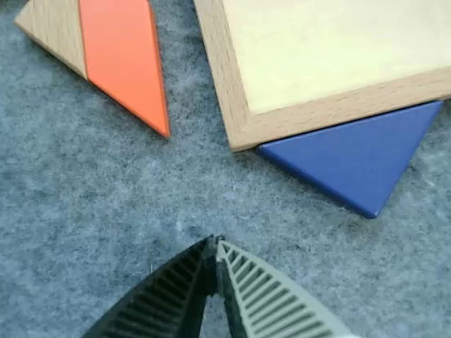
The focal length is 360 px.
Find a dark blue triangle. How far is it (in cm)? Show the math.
Position in the image: (353, 157)
Edges: (348, 123), (372, 218)
Apparent size = sqrt((372 - 348)**2 + (218 - 123)**2) = 98 px
True size ~ 3.3 cm
Depth = focal length * true size / apparent size = 360 * 3.3 / 98 = 12.1 cm
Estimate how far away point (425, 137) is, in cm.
13.2
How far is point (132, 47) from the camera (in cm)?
12.8
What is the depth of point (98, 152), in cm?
13.5
